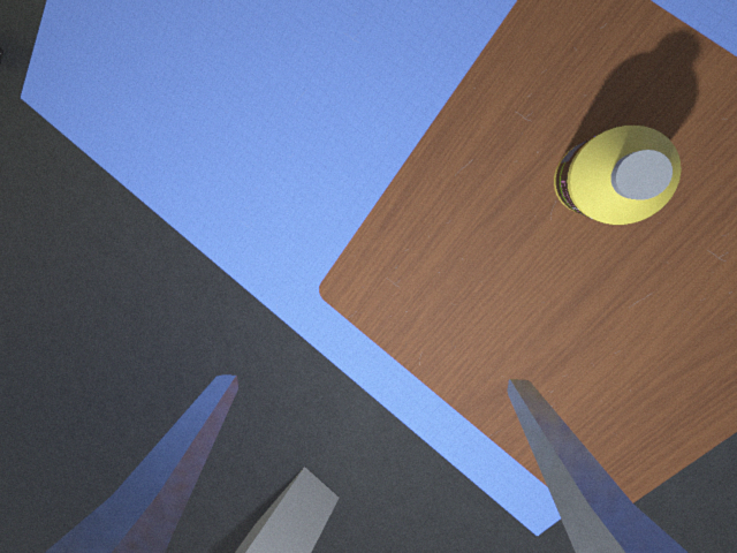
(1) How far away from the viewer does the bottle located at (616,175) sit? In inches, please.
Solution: 10.0 in
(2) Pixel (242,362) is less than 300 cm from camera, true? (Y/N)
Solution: Y
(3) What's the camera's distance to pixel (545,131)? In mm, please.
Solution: 386 mm
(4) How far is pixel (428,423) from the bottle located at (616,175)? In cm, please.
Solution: 35.1 cm
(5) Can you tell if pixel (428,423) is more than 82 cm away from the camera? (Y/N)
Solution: N
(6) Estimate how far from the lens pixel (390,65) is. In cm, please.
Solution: 41.6 cm
